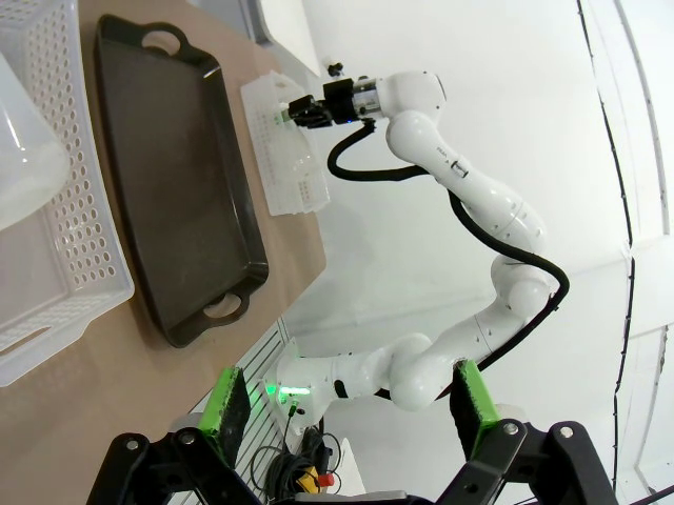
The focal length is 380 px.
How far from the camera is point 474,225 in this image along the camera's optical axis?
69.0 centimetres

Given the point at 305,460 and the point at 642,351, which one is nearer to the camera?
the point at 305,460

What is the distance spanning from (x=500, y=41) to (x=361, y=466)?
2.35 meters

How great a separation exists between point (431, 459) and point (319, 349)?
3.006ft

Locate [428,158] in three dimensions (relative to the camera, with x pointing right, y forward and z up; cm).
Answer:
(16.2, 64.7, 17.5)

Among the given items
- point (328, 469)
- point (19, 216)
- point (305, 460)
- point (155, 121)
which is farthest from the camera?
point (328, 469)

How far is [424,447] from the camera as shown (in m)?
1.92

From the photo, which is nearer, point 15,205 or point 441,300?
point 15,205

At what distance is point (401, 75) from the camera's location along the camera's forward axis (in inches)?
26.65

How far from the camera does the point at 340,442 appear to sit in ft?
4.02

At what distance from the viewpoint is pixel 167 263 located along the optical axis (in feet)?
1.39

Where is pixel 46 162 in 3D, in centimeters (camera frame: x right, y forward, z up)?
(-19.0, 19.4, 6.2)

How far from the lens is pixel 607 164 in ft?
4.65

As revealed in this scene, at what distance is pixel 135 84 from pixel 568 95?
1695 millimetres

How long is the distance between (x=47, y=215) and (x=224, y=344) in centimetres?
30.7

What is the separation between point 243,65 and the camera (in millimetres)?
718

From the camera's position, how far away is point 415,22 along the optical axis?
1.40m

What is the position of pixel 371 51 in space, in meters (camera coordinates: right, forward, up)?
(0.151, 1.477, 0.890)

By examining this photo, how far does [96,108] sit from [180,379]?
318 millimetres

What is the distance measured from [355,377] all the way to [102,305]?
75.5 cm

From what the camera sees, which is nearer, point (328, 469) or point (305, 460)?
point (305, 460)

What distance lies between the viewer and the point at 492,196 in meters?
0.65

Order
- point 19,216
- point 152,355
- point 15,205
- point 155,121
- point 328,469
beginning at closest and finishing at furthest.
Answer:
point 15,205, point 19,216, point 152,355, point 155,121, point 328,469
